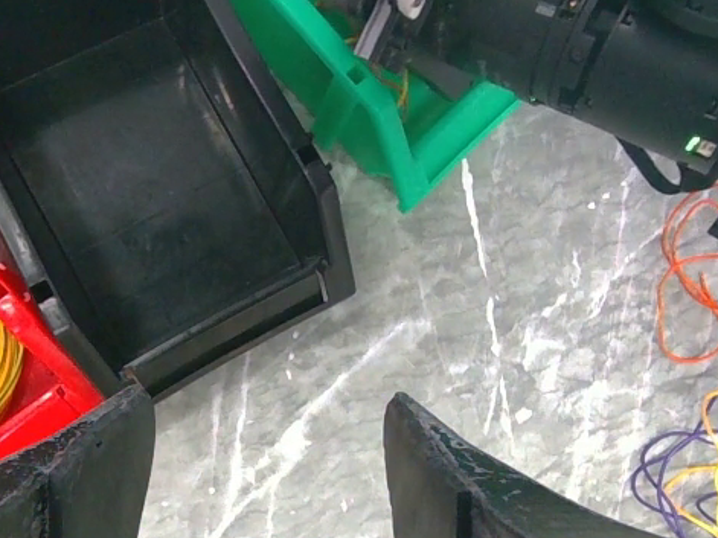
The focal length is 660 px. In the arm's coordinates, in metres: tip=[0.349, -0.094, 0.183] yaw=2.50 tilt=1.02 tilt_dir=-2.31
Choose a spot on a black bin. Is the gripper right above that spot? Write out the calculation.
Black bin: at (145, 166)
Going straight down, the gripper lands at: (227, 404)
Error right in the picture ≈ -0.044 m
Error up in the picture ≈ 0.116 m
Picture right, in the arm's axes = (cos(yaw), sin(yaw)) = (cos(2.50), sin(2.50)) = (-0.801, 0.598)
Picture up, in the arm's axes = (-sin(yaw), cos(yaw)) = (-0.598, -0.801)
Move = error right × picture right + error up × picture up = -0.044 × (-0.801, 0.598) + 0.116 × (-0.598, -0.801) = (-0.034, -0.119) m
Target = tip + move = (0.349, -0.094) + (-0.034, -0.119) = (0.315, -0.213) m
Distance to move = √((-0.034)² + (-0.119)²) = 0.124 m
Lined up (within 0.02 m)? 0.124 ≥ 0.02, so no
